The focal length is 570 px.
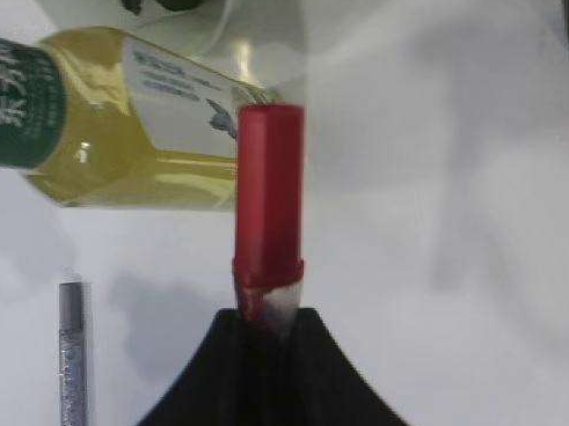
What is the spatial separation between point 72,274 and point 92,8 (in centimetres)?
17.6

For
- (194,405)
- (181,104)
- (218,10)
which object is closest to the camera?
(194,405)

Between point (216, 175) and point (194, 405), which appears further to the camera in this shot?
point (216, 175)

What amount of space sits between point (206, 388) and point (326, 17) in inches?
9.81

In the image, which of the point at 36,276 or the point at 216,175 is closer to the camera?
the point at 216,175

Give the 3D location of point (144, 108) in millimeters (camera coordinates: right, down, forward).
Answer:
(-49, -37, 198)

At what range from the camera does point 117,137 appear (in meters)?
0.193

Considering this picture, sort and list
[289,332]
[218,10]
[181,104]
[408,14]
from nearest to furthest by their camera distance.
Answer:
[289,332] → [181,104] → [408,14] → [218,10]

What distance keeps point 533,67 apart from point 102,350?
0.302m

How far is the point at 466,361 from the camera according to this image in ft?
0.856

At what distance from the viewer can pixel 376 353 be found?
0.282 m

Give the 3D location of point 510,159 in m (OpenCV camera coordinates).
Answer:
(0.099, -0.024, 0.253)

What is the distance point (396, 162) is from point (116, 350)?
0.219m

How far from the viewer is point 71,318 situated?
1.238 feet

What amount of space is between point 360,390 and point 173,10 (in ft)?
0.964

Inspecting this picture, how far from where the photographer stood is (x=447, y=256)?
0.871 feet

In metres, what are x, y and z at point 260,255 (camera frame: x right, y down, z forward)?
(-0.004, 0.008, 0.101)

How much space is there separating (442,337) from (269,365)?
7.07 inches

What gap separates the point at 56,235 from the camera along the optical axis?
398mm

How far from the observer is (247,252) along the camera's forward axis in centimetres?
10.2

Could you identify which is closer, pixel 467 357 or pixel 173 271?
pixel 467 357

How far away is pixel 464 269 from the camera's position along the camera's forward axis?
26.2 centimetres

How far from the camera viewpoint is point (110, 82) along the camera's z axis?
0.191 meters
